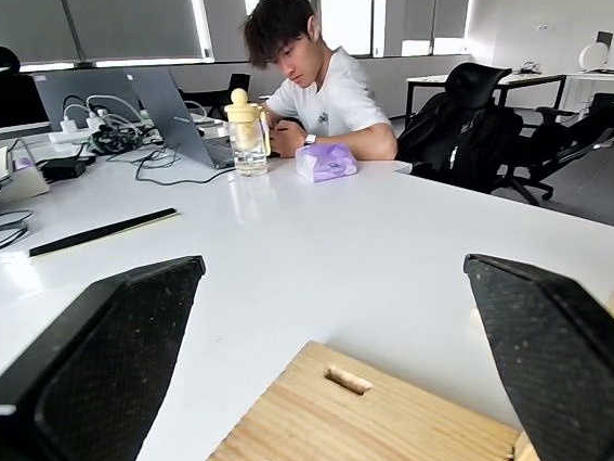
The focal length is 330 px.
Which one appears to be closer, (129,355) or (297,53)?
(129,355)

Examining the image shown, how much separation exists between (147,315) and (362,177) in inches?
28.85

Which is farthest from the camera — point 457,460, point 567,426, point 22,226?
point 22,226

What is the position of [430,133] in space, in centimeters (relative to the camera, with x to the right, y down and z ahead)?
(43.6, -33.9, 114.9)

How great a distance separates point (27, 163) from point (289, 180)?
1.906 ft

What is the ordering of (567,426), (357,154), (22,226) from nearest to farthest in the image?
1. (567,426)
2. (22,226)
3. (357,154)

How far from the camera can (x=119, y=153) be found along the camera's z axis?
3.579ft

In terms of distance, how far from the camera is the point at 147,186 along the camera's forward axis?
799mm

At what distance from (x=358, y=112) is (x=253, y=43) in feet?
1.093

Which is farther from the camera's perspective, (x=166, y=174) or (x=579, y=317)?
(x=166, y=174)

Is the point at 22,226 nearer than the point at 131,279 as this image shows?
No

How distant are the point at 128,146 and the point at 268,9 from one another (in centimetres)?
60.2

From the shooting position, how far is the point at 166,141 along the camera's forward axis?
1.033m

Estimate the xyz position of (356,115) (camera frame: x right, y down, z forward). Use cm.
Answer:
(13.9, -31.6, 91.1)

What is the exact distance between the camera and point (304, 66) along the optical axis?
0.967 meters

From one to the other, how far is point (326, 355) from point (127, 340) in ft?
0.754

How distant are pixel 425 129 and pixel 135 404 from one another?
1256mm

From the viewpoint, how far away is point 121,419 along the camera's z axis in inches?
2.46

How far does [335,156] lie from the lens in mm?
748

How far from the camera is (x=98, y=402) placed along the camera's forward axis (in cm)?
5.7

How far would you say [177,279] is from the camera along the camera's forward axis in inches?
3.39

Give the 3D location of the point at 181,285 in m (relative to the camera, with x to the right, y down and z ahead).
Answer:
(-0.033, 0.015, 0.088)

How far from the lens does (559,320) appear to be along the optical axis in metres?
0.058
